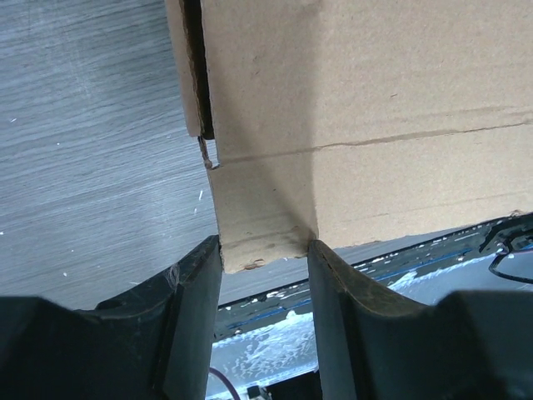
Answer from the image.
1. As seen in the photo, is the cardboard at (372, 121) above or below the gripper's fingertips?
In the photo, the cardboard at (372, 121) is above the gripper's fingertips.
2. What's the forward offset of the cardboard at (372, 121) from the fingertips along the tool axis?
The cardboard at (372, 121): 15 mm.
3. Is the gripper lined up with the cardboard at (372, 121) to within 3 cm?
Nope.
